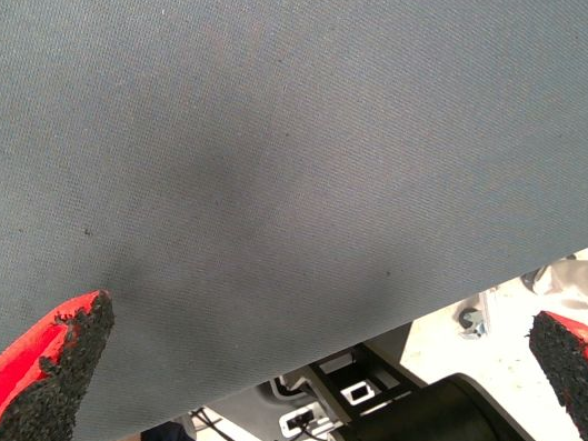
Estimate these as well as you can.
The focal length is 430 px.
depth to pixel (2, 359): 0.067m
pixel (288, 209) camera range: 0.152m
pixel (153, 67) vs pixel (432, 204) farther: pixel (432, 204)
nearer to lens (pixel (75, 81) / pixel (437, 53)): pixel (75, 81)
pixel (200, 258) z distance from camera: 0.146m
